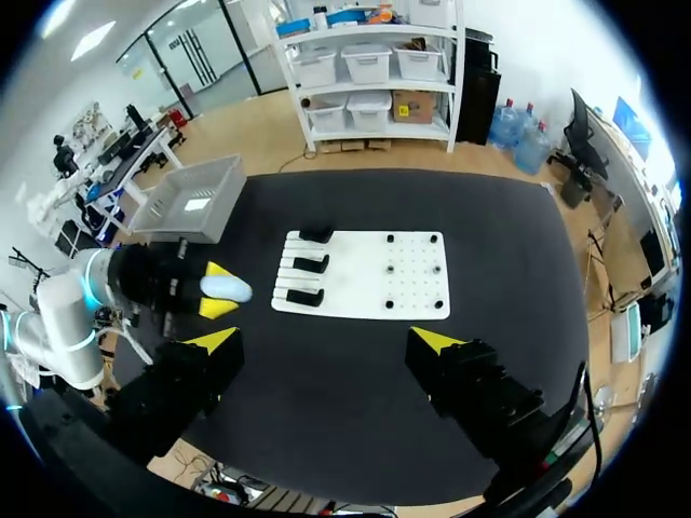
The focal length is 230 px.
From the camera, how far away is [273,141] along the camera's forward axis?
6.738ft

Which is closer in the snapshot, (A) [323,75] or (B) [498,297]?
(B) [498,297]

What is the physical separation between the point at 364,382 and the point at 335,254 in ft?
0.73

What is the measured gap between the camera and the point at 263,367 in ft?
1.09

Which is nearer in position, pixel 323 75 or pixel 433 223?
pixel 433 223

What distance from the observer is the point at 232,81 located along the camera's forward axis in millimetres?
2682

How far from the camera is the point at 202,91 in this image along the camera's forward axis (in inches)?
108.54

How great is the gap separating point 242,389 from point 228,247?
0.983ft

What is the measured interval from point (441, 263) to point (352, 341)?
0.19 meters

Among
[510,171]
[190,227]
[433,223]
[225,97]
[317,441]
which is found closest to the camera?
[317,441]

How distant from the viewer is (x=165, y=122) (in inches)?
109.93

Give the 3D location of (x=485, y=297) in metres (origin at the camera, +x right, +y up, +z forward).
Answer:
(0.257, -0.076, 0.316)

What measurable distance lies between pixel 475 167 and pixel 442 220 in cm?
148.6

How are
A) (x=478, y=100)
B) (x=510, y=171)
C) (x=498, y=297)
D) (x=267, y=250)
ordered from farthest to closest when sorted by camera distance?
(x=510, y=171), (x=478, y=100), (x=267, y=250), (x=498, y=297)

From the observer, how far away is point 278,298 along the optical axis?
384 millimetres

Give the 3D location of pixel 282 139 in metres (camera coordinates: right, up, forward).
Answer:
(-0.495, 1.115, 2.039)

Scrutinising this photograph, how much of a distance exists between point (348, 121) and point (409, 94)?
21.32 inches

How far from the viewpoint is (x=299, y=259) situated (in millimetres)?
385

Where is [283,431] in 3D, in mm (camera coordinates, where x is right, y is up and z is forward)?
(-77, -285, 274)

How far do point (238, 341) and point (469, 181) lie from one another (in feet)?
1.75

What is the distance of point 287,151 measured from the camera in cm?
191.0

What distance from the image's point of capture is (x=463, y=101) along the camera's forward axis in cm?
121.9

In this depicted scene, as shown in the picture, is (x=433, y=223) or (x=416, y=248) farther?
(x=433, y=223)
